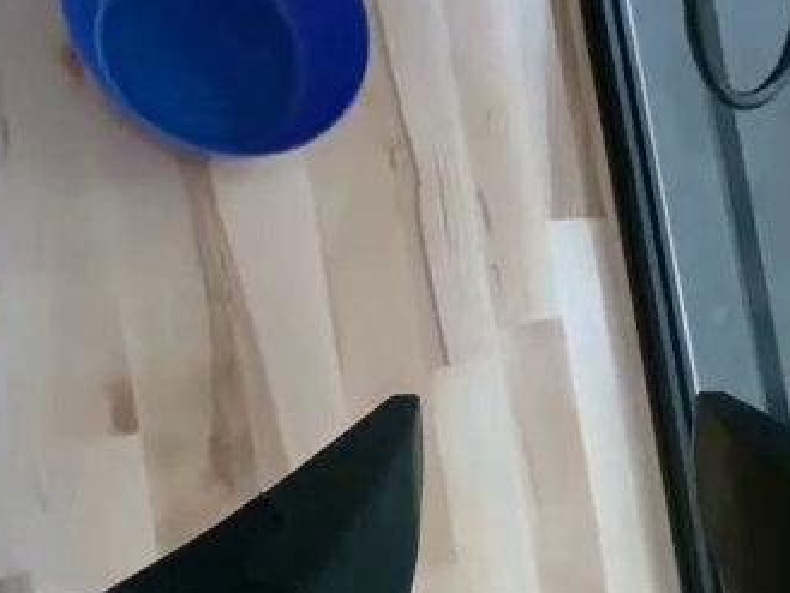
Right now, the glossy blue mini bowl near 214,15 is 12.6 inches from the gripper tips.
